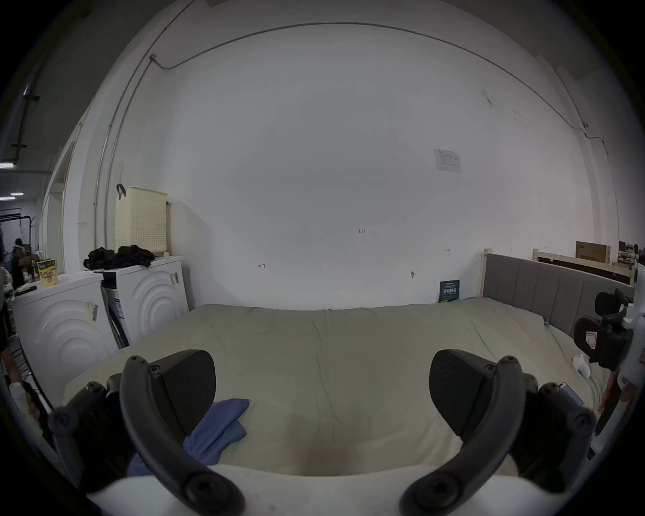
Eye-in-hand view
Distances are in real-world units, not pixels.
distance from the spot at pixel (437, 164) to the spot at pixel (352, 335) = 121.2 cm.
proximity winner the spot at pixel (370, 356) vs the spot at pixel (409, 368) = The spot at pixel (409, 368).
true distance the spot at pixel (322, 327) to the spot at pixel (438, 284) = 86.2 cm.
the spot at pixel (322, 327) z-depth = 87.2 cm.
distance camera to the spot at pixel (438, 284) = 115.4 cm.
